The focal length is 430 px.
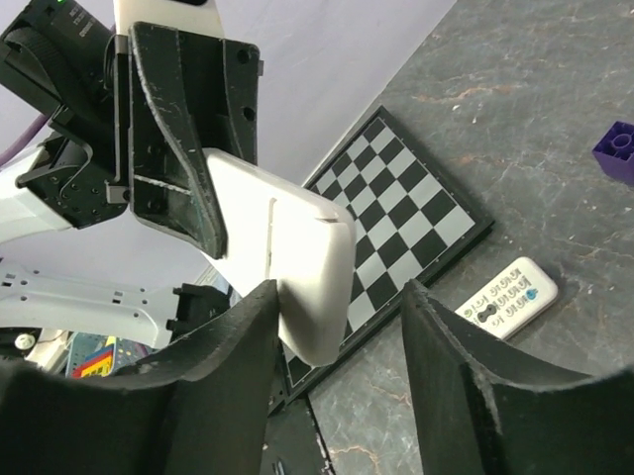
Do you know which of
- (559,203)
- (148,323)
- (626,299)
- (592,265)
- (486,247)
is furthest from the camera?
(148,323)

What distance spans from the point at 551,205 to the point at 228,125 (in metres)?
0.315

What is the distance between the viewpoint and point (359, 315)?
483 mm

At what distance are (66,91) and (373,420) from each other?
1.258 feet

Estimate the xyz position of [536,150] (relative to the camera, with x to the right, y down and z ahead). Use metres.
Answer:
(0.228, -0.090, 0.428)

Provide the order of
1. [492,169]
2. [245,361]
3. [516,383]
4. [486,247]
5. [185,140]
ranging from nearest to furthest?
1. [516,383]
2. [245,361]
3. [185,140]
4. [486,247]
5. [492,169]

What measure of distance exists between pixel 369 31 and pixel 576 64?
15.17 inches

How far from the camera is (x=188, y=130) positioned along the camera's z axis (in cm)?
21.0

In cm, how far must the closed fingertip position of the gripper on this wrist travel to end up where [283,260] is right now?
2.2

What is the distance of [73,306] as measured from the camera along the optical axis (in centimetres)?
47.8

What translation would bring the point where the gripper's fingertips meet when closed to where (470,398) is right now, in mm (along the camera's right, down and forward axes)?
(16, 8, -83)

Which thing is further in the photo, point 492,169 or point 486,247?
point 492,169

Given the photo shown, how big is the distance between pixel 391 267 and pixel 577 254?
0.618ft

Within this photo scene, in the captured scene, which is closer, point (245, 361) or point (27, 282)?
point (245, 361)

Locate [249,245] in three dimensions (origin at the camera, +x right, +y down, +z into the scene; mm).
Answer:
(-26, 3, 171)

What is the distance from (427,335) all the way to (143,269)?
32.74 inches

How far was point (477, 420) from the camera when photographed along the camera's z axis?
62mm

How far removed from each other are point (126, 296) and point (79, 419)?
1.661 ft

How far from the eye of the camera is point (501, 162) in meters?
0.456

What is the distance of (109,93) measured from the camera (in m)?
0.293

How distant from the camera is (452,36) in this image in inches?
24.76

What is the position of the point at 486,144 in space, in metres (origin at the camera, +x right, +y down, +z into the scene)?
(0.197, -0.107, 0.482)

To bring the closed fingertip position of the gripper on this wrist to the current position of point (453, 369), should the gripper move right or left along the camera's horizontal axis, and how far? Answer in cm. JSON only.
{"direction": "right", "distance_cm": 1.7}

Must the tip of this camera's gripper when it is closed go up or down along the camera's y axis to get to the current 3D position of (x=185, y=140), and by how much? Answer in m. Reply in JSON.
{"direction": "up", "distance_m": 0.063}

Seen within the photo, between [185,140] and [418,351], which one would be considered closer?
[418,351]

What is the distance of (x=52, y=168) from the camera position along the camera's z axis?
1.087 ft

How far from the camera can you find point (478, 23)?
23.43 inches
